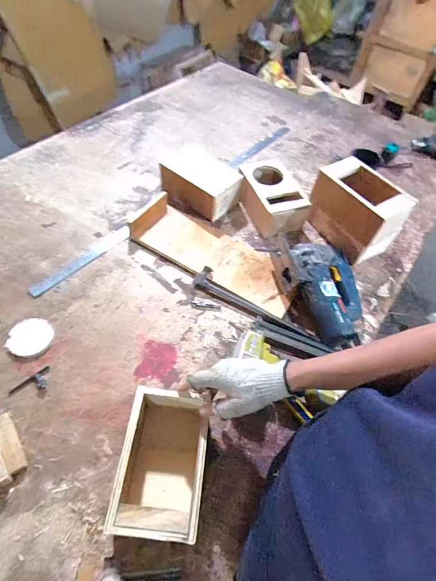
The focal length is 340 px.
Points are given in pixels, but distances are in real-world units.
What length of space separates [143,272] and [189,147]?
0.50 m

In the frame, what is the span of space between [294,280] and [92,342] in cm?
42.6

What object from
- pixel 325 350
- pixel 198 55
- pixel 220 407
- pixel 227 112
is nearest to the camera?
pixel 220 407

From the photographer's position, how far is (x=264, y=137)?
110.8 centimetres

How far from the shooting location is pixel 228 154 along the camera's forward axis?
105.6 cm

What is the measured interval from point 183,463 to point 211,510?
8.0 cm

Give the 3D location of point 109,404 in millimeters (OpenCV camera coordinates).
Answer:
(-193, 203, 598)

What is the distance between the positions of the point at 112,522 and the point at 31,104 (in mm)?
1642

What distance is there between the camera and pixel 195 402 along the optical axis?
545 mm

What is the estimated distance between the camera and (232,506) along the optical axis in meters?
0.53

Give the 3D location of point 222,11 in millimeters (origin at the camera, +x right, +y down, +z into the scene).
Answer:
(27, -1665, 2008)

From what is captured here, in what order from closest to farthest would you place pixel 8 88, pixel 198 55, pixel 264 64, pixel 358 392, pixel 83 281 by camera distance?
pixel 358 392 < pixel 83 281 < pixel 8 88 < pixel 198 55 < pixel 264 64

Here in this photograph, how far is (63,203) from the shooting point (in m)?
0.87

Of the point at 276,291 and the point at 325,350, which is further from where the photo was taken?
the point at 276,291

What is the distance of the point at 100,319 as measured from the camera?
69.8 cm

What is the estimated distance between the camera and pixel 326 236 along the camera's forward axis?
862mm

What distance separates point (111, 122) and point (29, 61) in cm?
55.1

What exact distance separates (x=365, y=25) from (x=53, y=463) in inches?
99.11

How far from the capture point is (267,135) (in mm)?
1115

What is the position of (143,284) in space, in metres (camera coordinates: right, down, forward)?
(-0.166, -0.014, 0.752)

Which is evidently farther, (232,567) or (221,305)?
(221,305)

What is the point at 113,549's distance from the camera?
47.7cm

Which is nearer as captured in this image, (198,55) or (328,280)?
(328,280)
